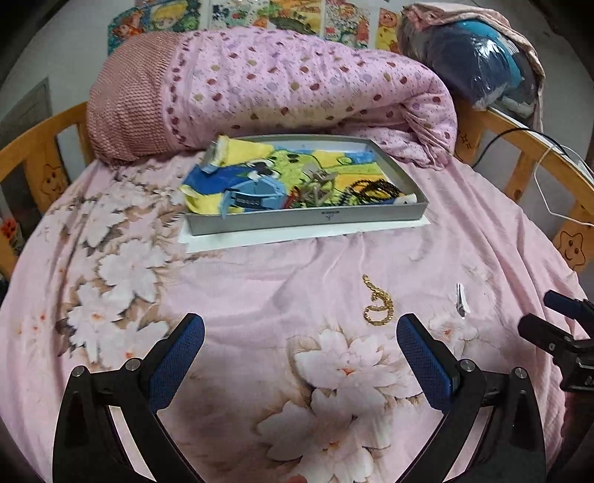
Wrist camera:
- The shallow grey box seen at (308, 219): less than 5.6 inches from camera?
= no
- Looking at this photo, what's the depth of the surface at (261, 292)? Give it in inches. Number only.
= 8.8
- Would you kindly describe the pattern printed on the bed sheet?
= The sheet is printed with large, pale flowers.
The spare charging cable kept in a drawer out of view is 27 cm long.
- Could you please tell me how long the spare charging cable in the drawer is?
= The spare charging cable is 27 cm long.
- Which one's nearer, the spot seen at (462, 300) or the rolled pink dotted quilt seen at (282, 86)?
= spot seen at (462, 300)
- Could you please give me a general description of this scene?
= A bed with wooden rails is seen from above a robot's black gripper. A shallow grey tray holding assorted small items sits on the bedding, with a rolled quilt behind it and a few small objects lying in front. Colourful pictures are on the wall at the back.
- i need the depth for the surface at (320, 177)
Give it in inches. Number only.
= 12.0
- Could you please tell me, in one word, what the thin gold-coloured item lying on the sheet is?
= Chain
